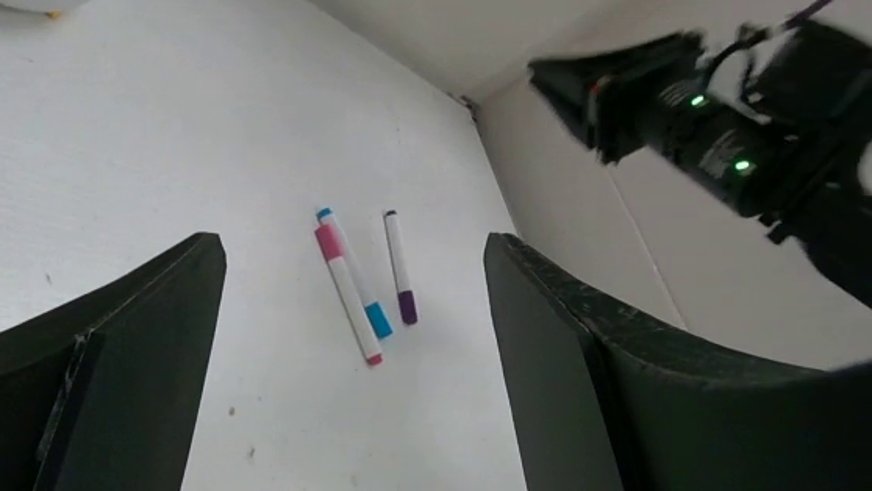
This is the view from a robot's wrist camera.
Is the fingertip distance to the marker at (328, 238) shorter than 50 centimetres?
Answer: Yes.
